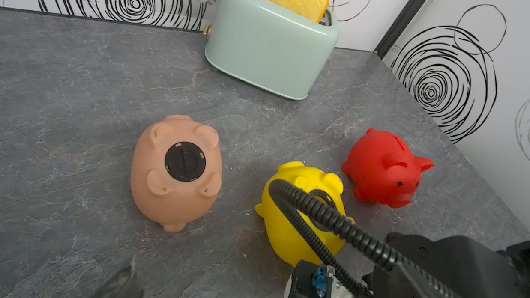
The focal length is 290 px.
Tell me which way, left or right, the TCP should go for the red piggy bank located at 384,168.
right
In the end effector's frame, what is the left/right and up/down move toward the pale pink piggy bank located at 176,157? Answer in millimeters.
left by 94 mm and down by 93 mm
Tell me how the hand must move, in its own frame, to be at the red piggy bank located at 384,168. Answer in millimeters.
right by 186 mm, down by 182 mm and forward by 295 mm
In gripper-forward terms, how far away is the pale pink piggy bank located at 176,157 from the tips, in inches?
7.7 in
